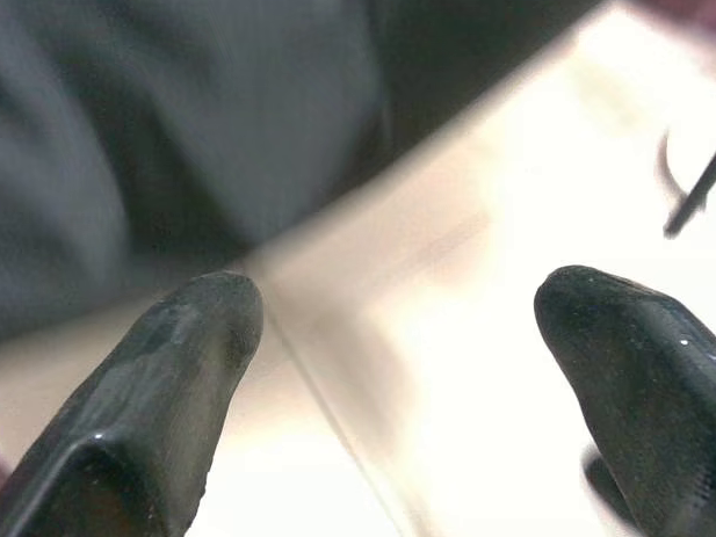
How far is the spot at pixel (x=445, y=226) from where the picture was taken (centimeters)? Around 81.5 centimeters
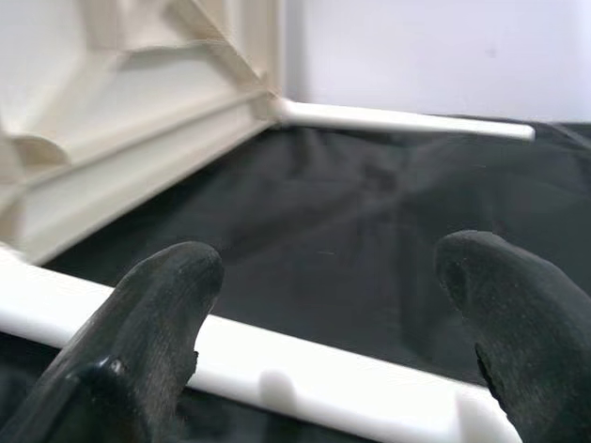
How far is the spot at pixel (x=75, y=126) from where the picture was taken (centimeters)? Around 27.1 centimeters
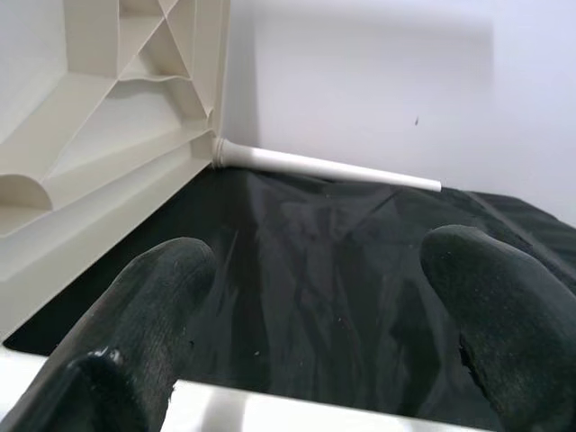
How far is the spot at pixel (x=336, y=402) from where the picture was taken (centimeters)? Around 21.4 centimeters
